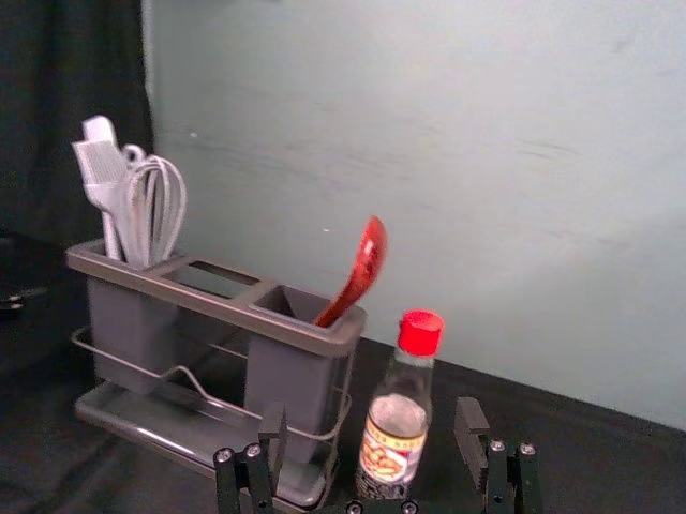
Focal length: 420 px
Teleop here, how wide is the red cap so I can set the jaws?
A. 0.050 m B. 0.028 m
B

